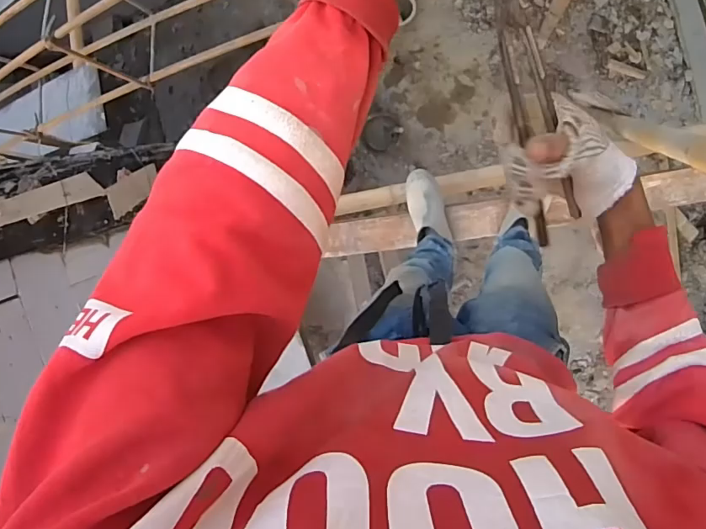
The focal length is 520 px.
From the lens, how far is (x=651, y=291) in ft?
1.372

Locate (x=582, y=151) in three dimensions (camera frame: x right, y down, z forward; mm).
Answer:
(189, -88, 388)

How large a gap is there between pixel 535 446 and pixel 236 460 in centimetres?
18.1

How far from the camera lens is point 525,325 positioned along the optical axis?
604 mm

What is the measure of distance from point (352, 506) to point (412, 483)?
0.045 m

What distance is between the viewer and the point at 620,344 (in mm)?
442

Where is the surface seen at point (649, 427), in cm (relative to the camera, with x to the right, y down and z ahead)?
(24.9, 15.0, 37.6)

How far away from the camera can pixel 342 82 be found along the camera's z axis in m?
0.306

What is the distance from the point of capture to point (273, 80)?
0.965 feet

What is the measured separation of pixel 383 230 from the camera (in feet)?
4.990

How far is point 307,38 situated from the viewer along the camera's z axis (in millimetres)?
294

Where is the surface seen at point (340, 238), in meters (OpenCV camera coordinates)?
(-0.040, -0.079, 1.596)

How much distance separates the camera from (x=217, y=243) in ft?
0.902

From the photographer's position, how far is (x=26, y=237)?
131.7 cm
